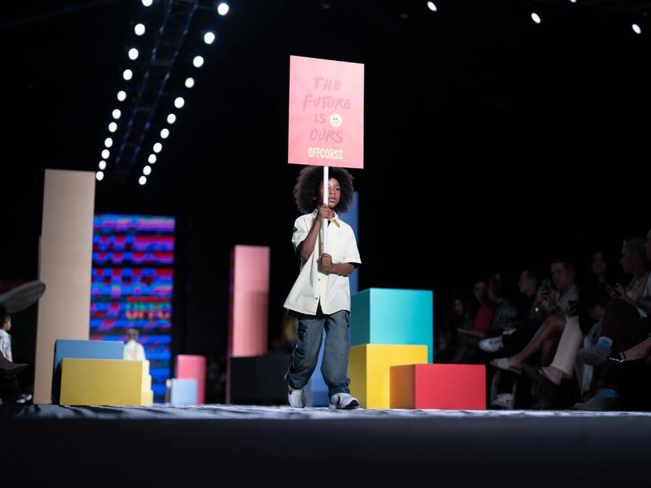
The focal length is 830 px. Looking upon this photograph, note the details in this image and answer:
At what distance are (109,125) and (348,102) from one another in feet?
23.3

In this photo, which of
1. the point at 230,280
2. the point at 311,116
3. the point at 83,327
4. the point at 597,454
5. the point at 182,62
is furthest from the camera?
the point at 230,280

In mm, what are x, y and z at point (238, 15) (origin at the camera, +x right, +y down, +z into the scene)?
(-998, -2624, 9527)

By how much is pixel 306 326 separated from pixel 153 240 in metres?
11.7

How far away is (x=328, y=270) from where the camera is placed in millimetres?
3740

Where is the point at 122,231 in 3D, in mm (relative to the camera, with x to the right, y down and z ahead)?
(-3636, -217, 14899)

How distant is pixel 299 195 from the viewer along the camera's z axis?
421 centimetres

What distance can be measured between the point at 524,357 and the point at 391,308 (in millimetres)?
949

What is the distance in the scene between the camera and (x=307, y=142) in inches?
159

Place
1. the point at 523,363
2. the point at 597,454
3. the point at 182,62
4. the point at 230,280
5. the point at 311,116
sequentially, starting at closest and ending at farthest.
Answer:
1. the point at 597,454
2. the point at 311,116
3. the point at 523,363
4. the point at 182,62
5. the point at 230,280

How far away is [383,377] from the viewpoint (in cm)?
529

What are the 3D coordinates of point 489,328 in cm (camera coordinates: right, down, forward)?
(131, 68, 660)

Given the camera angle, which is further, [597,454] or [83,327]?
[83,327]

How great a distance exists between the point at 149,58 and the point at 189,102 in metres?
2.01

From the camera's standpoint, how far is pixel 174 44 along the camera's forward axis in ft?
30.4

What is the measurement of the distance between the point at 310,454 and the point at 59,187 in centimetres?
479

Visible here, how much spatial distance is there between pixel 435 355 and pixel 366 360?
2762 millimetres

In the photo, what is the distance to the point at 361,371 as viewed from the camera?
5.38m

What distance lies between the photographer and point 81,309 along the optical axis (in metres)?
6.50

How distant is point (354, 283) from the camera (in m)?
7.16

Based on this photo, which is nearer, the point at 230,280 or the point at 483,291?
the point at 483,291

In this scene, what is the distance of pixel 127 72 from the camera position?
942 centimetres
